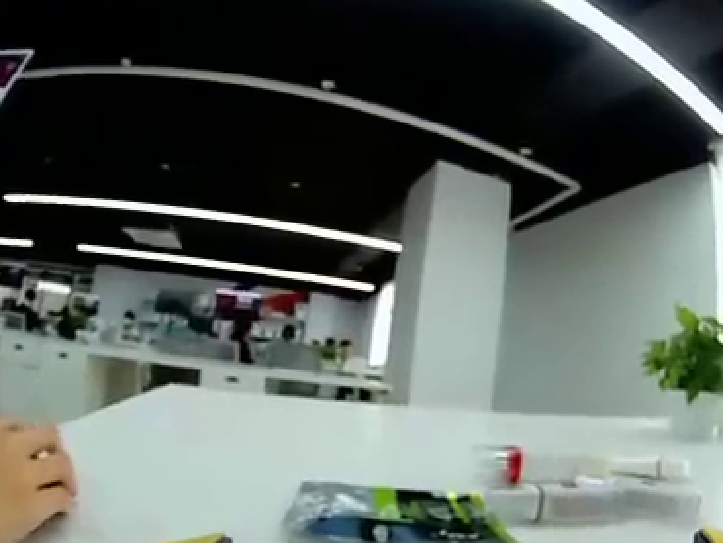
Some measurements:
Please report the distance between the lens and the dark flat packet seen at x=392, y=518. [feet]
The depth of the dark flat packet seen at x=392, y=518 is 0.9ft.
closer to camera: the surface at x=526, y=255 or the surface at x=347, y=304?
Between the surface at x=526, y=255 and the surface at x=347, y=304, the lens is nearest to the surface at x=526, y=255.
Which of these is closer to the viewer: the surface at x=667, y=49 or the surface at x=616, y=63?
Looking at the surface at x=667, y=49 and the surface at x=616, y=63, the camera sits closer to the surface at x=667, y=49.
